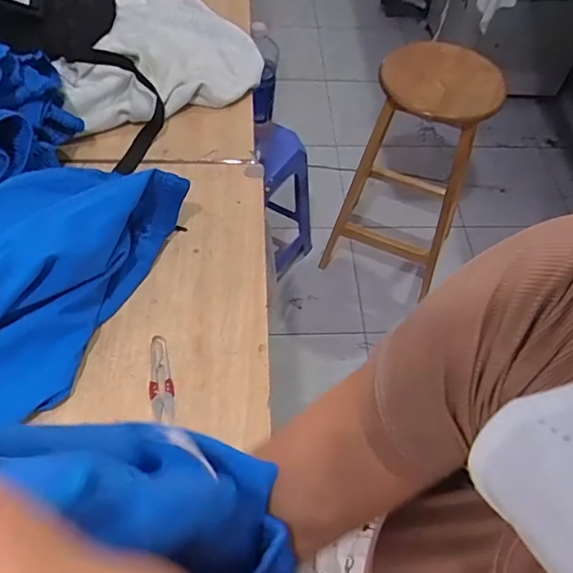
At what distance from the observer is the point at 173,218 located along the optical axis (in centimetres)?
66.6

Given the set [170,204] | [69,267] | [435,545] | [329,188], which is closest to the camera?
[435,545]

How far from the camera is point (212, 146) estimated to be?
2.597 feet

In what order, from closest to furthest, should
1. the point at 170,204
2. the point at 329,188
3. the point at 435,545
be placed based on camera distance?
the point at 435,545 < the point at 170,204 < the point at 329,188

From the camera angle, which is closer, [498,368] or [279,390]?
[498,368]

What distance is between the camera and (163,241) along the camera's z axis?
0.667 metres

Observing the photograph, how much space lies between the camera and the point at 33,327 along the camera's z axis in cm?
55.0

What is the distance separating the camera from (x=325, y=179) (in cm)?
183.4

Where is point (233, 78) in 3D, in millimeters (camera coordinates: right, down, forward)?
(-86, -340, 849)

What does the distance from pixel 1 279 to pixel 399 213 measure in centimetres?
141.1

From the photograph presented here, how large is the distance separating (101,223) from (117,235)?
22 millimetres

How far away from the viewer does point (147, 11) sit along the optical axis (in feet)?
3.074

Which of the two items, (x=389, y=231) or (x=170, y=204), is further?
(x=389, y=231)

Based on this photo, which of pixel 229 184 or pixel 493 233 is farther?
pixel 493 233

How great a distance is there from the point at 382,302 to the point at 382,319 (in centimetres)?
5.5

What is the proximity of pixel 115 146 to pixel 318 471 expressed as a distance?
0.639m

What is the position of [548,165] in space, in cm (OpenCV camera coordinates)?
(89.6, -41.2, 177.7)

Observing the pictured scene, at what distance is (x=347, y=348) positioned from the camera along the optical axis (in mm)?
1476

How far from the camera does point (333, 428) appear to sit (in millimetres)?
283

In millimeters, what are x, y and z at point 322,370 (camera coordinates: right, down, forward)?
(97, 230, 1425)

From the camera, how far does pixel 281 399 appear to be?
53.68 inches

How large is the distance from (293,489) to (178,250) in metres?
0.447

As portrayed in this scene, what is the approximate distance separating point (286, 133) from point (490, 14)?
0.660 metres
